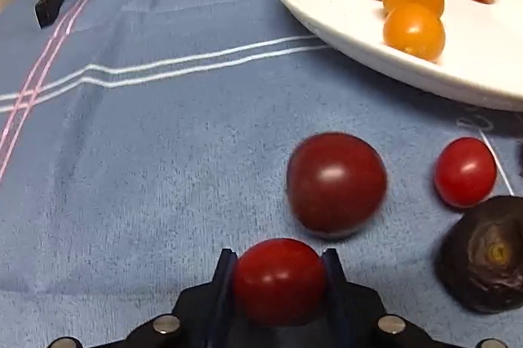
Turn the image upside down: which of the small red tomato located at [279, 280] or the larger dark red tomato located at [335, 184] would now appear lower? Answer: the larger dark red tomato
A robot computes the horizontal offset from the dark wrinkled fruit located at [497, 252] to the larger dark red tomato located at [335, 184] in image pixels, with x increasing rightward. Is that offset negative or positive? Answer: negative
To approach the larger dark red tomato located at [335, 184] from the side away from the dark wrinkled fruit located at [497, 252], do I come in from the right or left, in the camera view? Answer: left
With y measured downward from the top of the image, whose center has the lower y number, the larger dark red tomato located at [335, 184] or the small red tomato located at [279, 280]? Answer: the larger dark red tomato
